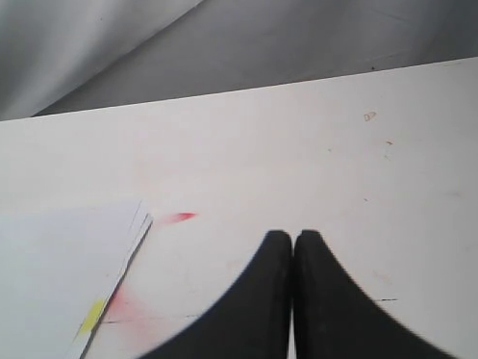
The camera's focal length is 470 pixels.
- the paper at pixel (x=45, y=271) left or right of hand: left
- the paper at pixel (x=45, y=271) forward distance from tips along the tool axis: 26 cm
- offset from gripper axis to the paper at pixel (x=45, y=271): 21 cm left, 17 cm down
